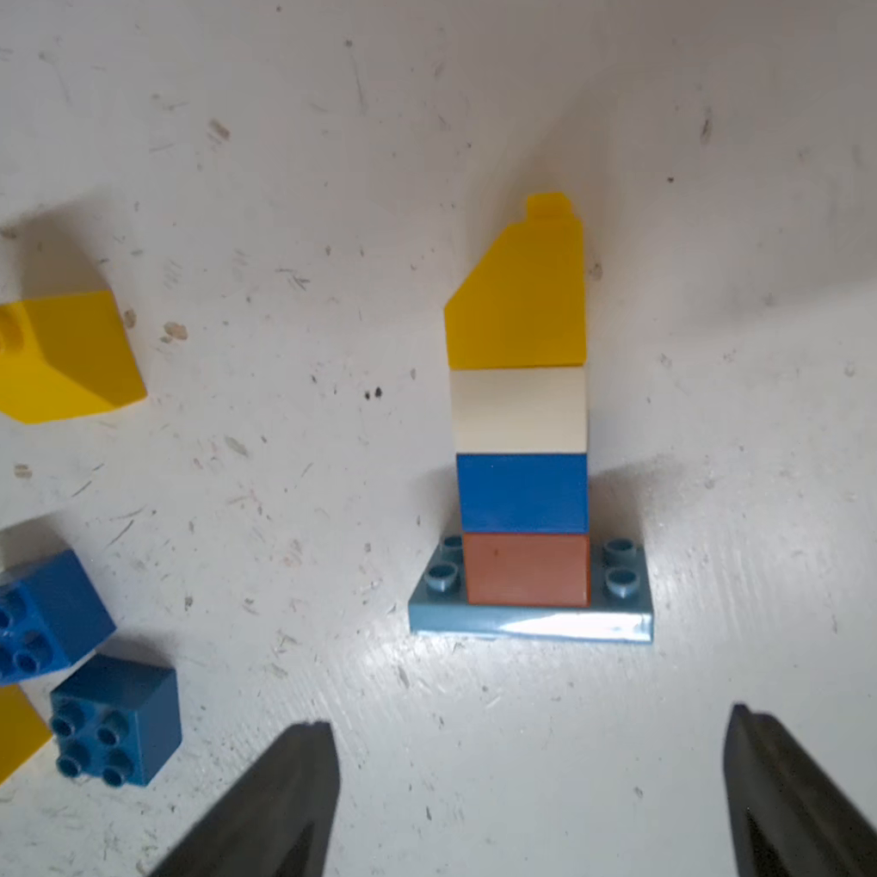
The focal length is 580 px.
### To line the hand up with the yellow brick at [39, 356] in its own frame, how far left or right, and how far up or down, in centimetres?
12cm to the left and 4cm up

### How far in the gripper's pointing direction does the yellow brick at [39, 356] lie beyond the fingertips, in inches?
3in

